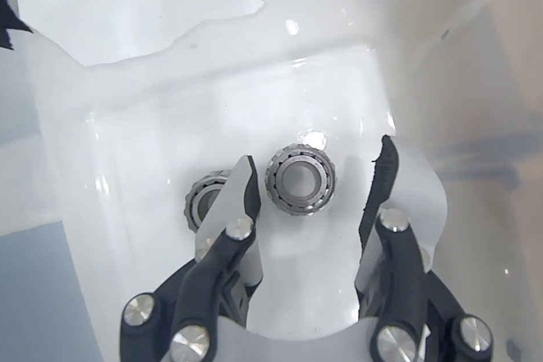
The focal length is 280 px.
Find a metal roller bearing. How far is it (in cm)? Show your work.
Pixel: (300, 179)
Endpoints: (267, 165), (332, 194)
Size in the image = sqrt((332 - 267)^2 + (194 - 165)^2) = 71 px
Actual size ≈ 3.6 cm
Depth = focal length * actual size / size in the image = 280 * 3.6 / 71 = 14.2 cm
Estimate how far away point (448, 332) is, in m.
0.069
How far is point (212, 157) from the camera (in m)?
0.154
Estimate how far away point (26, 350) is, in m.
0.149
